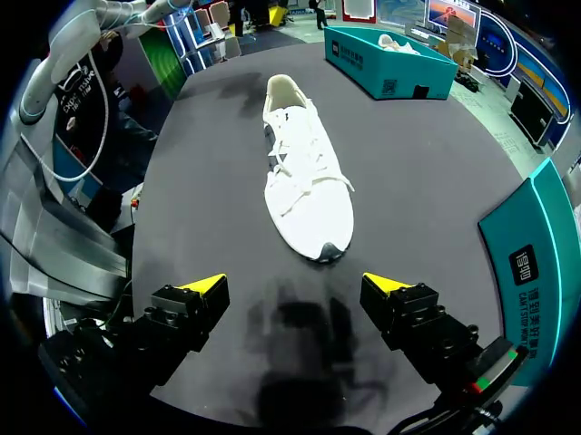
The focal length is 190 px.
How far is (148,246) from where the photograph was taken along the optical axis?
0.908 ft

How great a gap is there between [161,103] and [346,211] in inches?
148.16

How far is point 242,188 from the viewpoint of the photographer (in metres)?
0.308

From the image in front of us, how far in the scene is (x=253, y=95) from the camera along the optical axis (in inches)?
18.16

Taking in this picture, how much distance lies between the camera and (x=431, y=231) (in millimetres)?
232

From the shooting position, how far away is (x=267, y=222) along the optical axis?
0.272m

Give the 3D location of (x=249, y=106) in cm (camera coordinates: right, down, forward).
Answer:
(-11.6, -26.1, 43.4)

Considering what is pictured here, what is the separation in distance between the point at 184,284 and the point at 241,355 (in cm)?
13.4

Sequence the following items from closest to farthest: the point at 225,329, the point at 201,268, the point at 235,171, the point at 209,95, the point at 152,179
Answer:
1. the point at 225,329
2. the point at 201,268
3. the point at 235,171
4. the point at 152,179
5. the point at 209,95

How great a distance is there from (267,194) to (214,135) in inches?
10.08

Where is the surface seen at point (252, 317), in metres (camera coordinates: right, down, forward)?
(-0.053, 0.138, 0.210)

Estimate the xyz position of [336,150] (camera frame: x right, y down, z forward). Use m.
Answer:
(0.073, -0.101, 0.323)

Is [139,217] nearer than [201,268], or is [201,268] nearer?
[201,268]

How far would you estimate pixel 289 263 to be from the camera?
241 millimetres

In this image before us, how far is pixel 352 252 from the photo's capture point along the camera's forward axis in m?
0.238

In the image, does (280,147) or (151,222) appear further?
(151,222)

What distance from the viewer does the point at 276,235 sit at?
0.858ft

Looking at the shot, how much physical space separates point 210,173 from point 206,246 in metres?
0.144

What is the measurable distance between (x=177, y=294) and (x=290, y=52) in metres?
0.955

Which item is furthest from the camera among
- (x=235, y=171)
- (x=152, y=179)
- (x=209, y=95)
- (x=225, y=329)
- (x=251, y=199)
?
(x=209, y=95)

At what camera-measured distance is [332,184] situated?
0.704 feet

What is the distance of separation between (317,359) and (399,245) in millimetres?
184

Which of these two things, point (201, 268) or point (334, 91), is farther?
point (334, 91)
